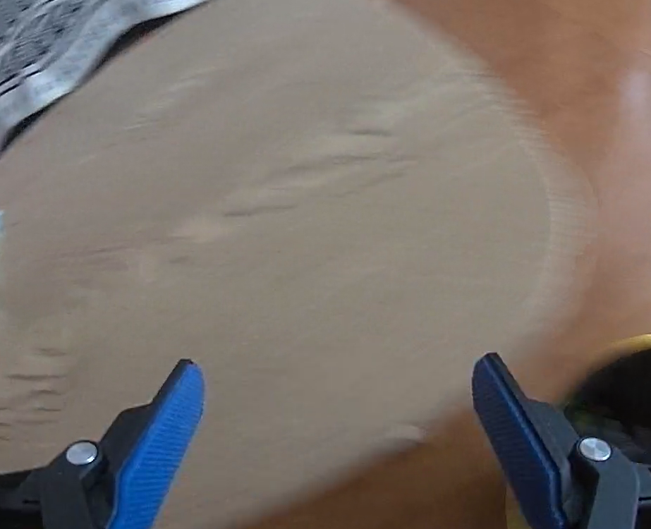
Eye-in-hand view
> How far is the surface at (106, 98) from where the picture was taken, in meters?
That's 0.407 meters.
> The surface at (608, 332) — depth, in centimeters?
Estimated at 52.3 centimeters.
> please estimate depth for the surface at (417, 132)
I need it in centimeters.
The depth is 22.4 centimeters.
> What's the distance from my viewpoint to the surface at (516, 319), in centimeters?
About 15.9 centimeters.
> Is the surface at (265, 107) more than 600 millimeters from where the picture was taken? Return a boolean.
False
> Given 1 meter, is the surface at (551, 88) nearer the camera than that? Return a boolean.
True
